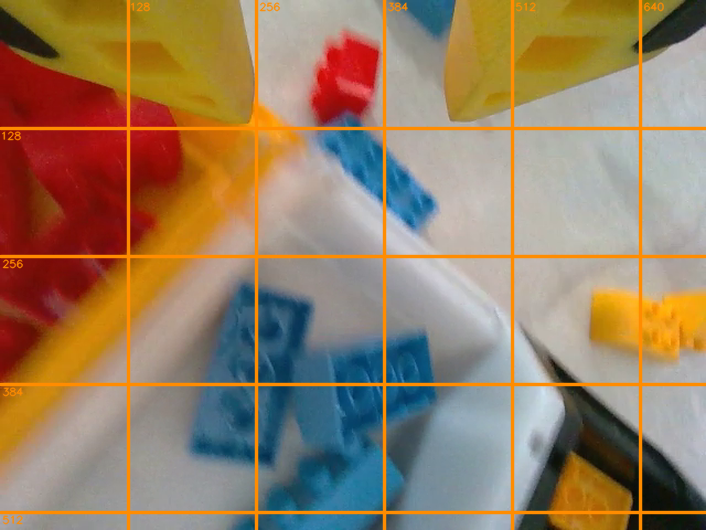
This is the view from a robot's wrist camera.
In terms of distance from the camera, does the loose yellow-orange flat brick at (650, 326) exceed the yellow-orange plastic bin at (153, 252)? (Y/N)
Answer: Y.
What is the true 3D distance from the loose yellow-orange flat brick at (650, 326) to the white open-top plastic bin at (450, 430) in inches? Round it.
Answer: 6 inches.
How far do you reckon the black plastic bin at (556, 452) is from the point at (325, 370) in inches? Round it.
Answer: 3 inches.
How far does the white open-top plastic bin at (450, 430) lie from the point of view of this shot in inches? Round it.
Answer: 7 inches.
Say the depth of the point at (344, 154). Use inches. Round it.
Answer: 8 inches.
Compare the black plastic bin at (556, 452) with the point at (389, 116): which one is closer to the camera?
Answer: The black plastic bin at (556, 452).
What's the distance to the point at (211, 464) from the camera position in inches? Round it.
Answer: 7 inches.
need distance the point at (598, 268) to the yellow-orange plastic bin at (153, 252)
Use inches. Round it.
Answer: 10 inches.
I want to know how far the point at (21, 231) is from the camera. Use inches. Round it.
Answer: 6 inches.
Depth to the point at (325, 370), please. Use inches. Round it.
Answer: 6 inches.
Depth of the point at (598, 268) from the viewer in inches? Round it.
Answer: 11 inches.
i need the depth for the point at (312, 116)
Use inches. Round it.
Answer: 9 inches.
